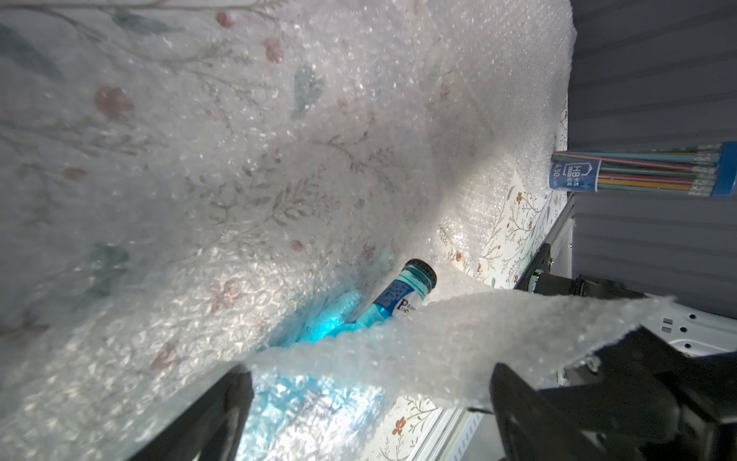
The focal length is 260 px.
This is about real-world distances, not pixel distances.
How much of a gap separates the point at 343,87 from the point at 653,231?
0.753m

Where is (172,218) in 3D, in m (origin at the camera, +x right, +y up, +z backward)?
(-0.093, 0.005, -0.122)

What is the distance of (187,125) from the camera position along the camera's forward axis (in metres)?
0.122

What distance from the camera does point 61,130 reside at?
9.7 cm

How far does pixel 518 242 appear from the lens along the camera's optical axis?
1.388ft

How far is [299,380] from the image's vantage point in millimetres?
178

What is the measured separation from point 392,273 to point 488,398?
0.118 m

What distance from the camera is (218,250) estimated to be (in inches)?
5.39

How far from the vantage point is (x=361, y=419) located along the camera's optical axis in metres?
0.225

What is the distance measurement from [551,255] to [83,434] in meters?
0.682

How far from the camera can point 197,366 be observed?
13.7cm

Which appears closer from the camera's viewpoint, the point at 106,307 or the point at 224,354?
the point at 106,307

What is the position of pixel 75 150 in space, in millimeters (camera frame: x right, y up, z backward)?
(-113, 29, -100)

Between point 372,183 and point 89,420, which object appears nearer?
point 89,420

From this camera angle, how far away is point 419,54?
8.51 inches

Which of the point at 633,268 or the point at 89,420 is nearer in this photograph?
the point at 89,420

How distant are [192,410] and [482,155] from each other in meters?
0.327
